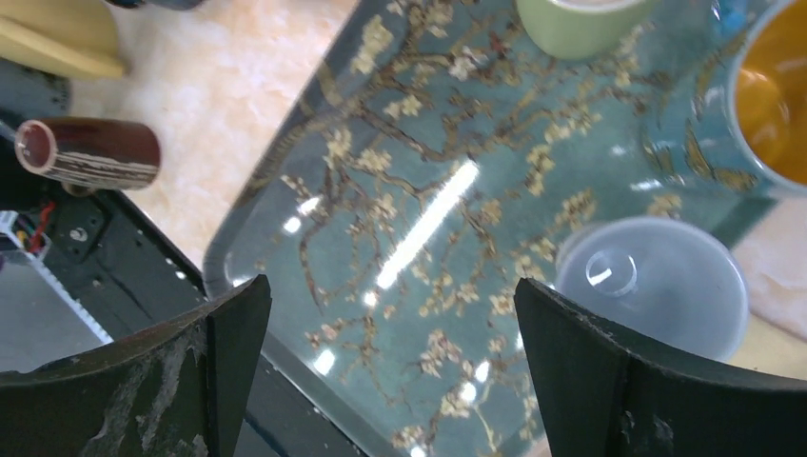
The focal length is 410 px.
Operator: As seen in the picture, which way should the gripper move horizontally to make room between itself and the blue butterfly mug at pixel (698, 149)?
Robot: left
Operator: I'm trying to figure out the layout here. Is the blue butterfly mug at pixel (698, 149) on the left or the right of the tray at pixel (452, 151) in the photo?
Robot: right
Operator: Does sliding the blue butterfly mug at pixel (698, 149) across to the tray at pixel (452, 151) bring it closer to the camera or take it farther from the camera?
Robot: farther
